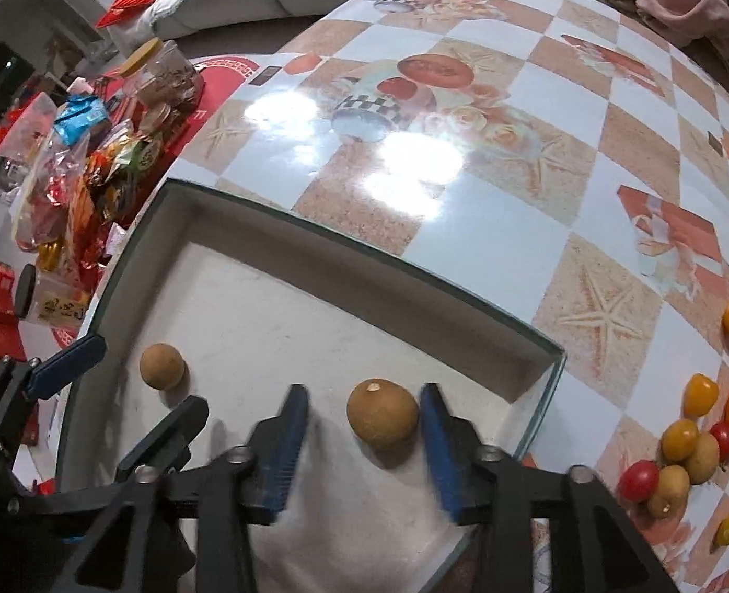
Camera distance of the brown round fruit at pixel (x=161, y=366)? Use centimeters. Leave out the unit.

13.1

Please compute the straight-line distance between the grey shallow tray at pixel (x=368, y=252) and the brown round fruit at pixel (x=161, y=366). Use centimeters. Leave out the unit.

11.2

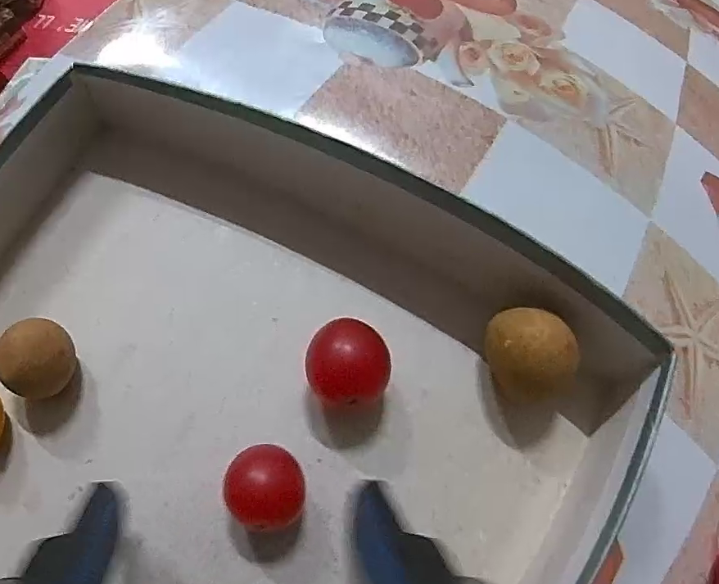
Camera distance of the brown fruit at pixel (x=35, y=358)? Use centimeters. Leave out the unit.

11.6

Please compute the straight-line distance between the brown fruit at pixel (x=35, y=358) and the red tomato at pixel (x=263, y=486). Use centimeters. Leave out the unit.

7.2

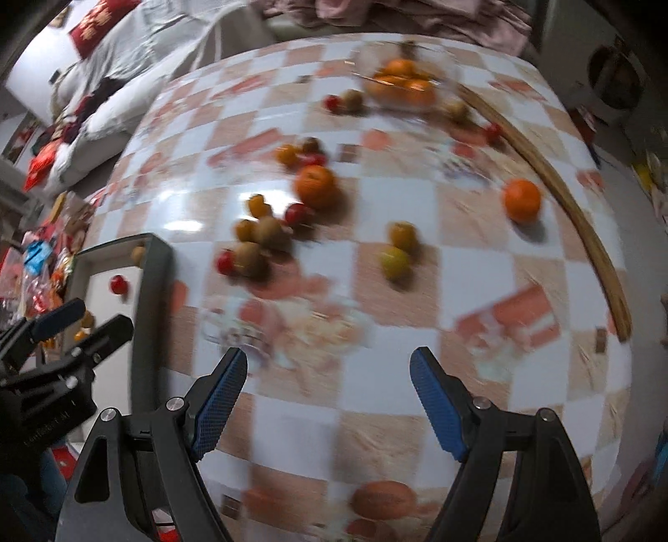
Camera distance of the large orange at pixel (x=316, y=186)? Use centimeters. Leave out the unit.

18.6

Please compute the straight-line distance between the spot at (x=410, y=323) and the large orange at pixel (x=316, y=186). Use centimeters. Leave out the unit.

12.3

